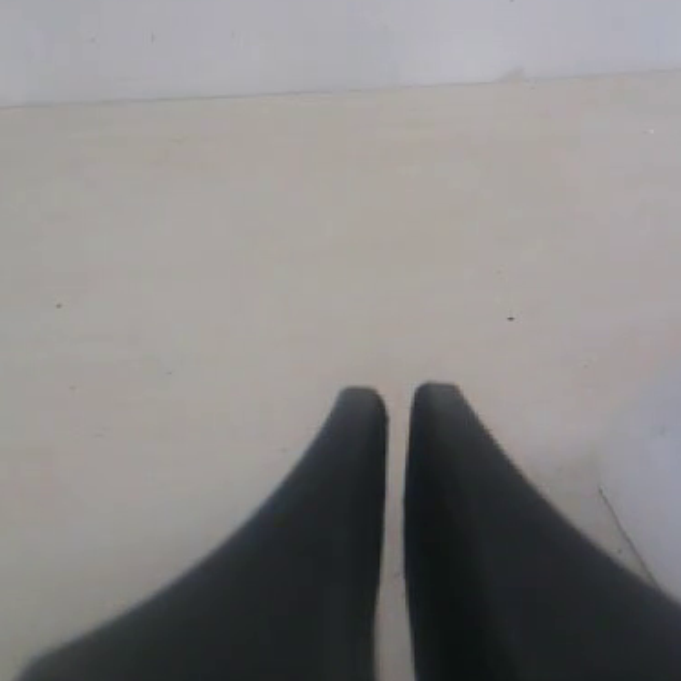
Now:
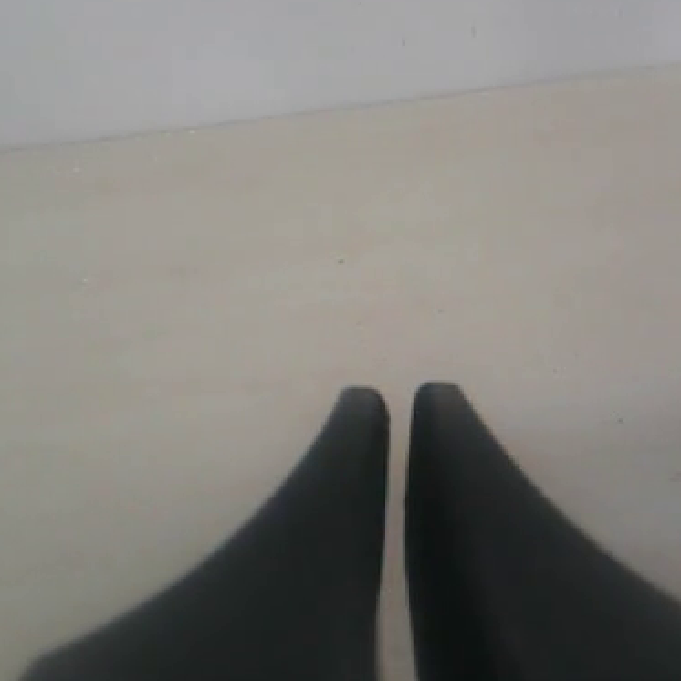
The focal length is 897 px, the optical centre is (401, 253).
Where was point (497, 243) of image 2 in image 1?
[234, 287]
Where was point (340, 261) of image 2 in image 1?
[52, 303]
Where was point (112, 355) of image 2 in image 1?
out of view
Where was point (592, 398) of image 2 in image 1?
hidden
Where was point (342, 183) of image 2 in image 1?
[64, 199]
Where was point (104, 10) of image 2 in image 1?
out of view
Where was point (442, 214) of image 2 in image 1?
[176, 247]
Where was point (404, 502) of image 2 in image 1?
on the gripper
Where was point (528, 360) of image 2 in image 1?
[254, 435]
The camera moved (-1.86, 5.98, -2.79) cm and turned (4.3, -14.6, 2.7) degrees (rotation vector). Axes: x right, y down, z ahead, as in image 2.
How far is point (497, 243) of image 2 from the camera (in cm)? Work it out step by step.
Match in image 1: (234, 287)
Lens distortion: small
With the camera's turn undone = (234, 287) rotated by (-4.3, 14.6, -2.7) degrees = (468, 357)
Disparity in y = 357 - 243 = 114 px
Pixels from centre = 357 - 253 = 104 px
Depth = (focal length * move down - pixels from centre * move ahead) / disparity = (897 * 5.98 - 104 * (-2.79)) / 114 = (5364.06 - (-290.16)) / 114 = 5654.22 / 114 = 49.6 cm
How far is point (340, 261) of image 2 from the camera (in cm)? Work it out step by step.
Match in image 1: (52, 303)
Lens distortion: small
With the camera's turn undone = (52, 303) rotated by (-4.3, 14.6, -2.7) degrees = (299, 376)
Disparity in y = 376 - 261 = 115 px
Pixels from centre = 376 - 253 = 123 px
Depth = (focal length * move down - pixels from centre * move ahead) / disparity = (897 * 5.98 - 123 * (-2.79)) / 115 = (5364.06 - (-343.17)) / 115 = 5707.23 / 115 = 49.6 cm
